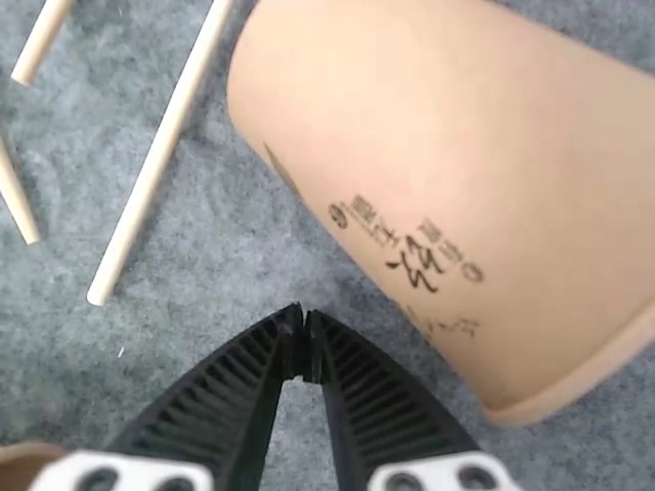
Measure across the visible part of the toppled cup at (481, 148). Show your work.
Actual size ≈ 5.7 cm
Edges: (355, 260), (594, 50)
Apparent size = √((594 − 355)² + (260 − 50)²) = 318 px
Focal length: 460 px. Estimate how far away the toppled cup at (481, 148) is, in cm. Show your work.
Distance from the camera = focal length × actual size / apparent size = 460 × 5.7 / 318 = 8.2 cm
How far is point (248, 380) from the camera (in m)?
0.096
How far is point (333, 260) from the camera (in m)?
0.135
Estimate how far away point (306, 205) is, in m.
0.104
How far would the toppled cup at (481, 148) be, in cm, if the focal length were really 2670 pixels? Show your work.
Distance from the camera = focal length × actual size / apparent size = 2670 × 5.7 / 318 = 47.9 cm
